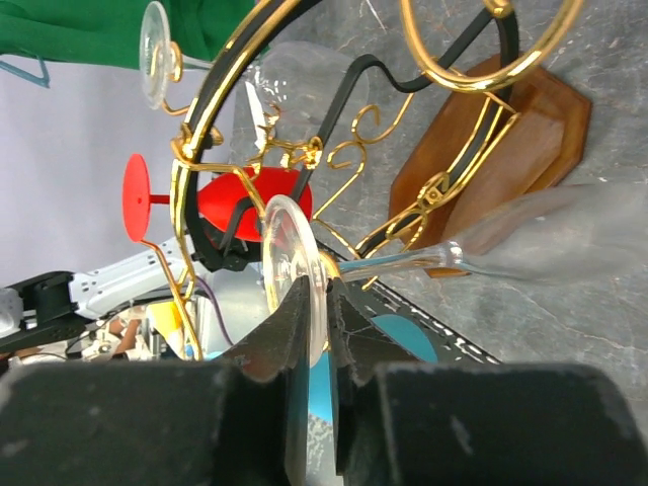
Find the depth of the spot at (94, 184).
0.772m

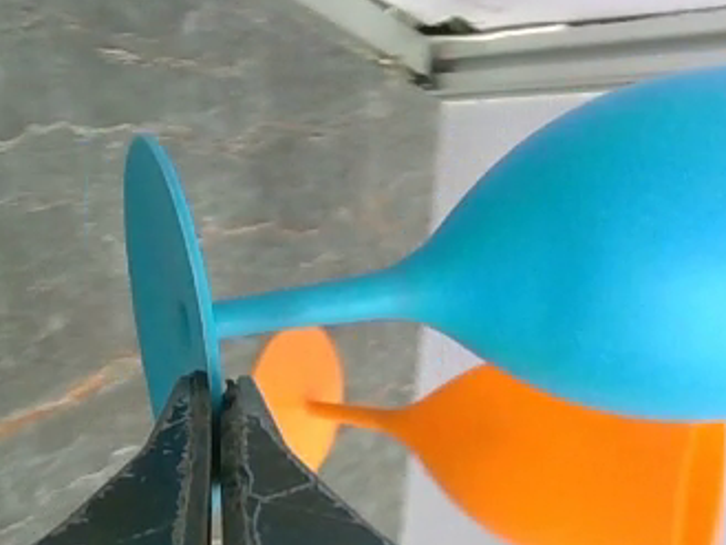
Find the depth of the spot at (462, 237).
0.185m

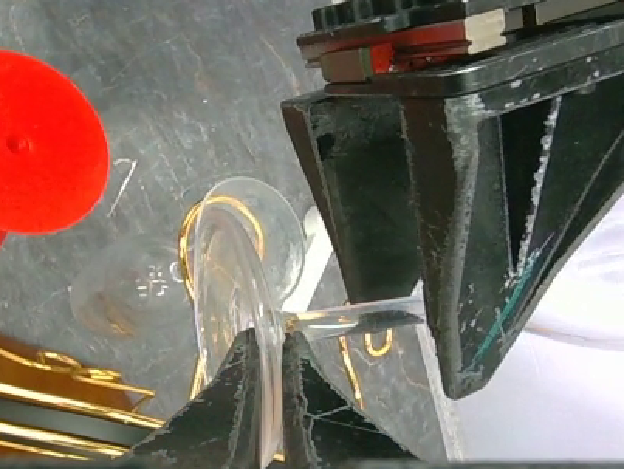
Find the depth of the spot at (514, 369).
0.747m

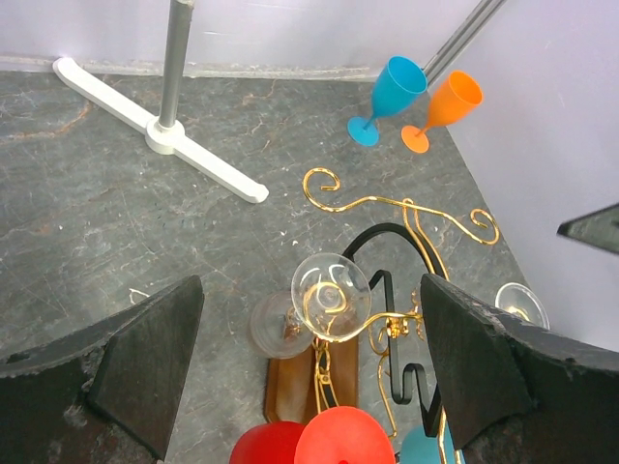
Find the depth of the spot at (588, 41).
0.684m

